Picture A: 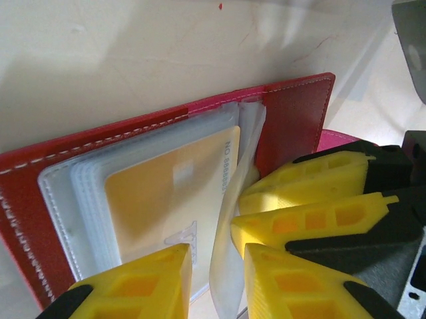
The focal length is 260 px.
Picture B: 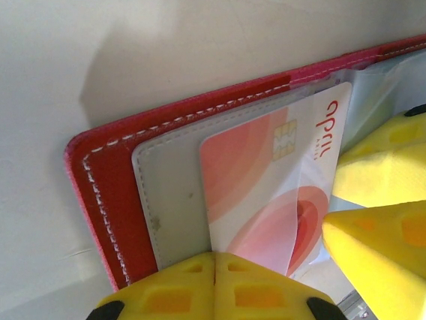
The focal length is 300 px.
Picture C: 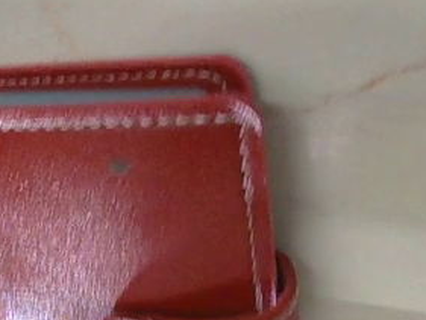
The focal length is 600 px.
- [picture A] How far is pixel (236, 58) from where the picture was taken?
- 9.9 cm
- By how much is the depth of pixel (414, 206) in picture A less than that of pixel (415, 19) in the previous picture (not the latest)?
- 2.3 cm
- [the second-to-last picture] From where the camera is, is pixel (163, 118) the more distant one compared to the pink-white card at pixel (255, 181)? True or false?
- false
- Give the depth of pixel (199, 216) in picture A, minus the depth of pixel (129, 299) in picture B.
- 4.1 cm
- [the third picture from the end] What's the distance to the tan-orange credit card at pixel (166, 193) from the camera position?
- 8.7 cm
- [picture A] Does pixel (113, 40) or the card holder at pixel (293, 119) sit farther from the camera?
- the card holder at pixel (293, 119)
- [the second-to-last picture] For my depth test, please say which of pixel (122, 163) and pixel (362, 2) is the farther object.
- pixel (362, 2)
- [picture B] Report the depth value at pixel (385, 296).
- 7.5 cm
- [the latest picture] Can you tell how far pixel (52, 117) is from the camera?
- 10.0 cm
